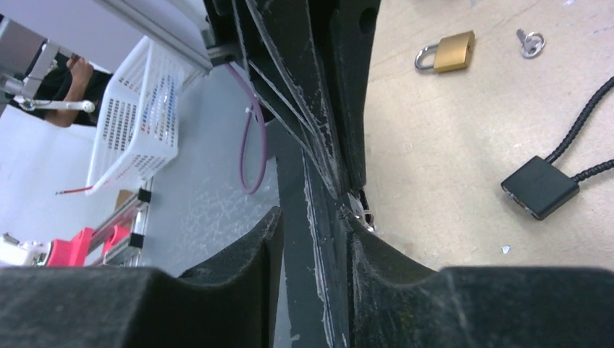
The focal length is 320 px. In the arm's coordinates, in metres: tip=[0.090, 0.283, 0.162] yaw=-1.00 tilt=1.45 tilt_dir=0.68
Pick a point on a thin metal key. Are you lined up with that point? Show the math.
Thin metal key: at (533, 41)
Spot straight below the gripper: (439, 269)
Error right in the image ~ 0.118 m
Error up in the image ~ 0.169 m
Image right, in the arm's axes = (cos(yaw), sin(yaw)) = (cos(-1.00), sin(-1.00)) = (0.540, -0.841)
Image up, in the arm's axes = (-sin(yaw), cos(yaw)) = (0.841, 0.540)
Move = error right * image right + error up * image up = 0.118 * (0.540, -0.841) + 0.169 * (0.841, 0.540) = (0.206, -0.008) m
Target = tip + move = (0.090, 0.283) + (0.206, -0.008) = (0.296, 0.275) m
Distance to move = sqrt(0.206**2 + (-0.008)**2) = 0.206 m
Lined up (within 0.02 m)? 0.206 >= 0.02, so no
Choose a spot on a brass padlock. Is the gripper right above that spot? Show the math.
Brass padlock: at (452, 50)
Spot straight below the gripper: (439, 269)
Error right in the image ~ 0.060 m
Error up in the image ~ 0.195 m
Image right, in the arm's axes = (cos(yaw), sin(yaw)) = (cos(-1.00), sin(-1.00)) = (0.540, -0.841)
Image up, in the arm's axes = (-sin(yaw), cos(yaw)) = (0.841, 0.540)
Move = error right * image right + error up * image up = 0.060 * (0.540, -0.841) + 0.195 * (0.841, 0.540) = (0.196, 0.055) m
Target = tip + move = (0.090, 0.283) + (0.196, 0.055) = (0.286, 0.338) m
Distance to move = sqrt(0.196**2 + 0.055**2) = 0.204 m
Lined up (within 0.02 m)? 0.204 >= 0.02, so no
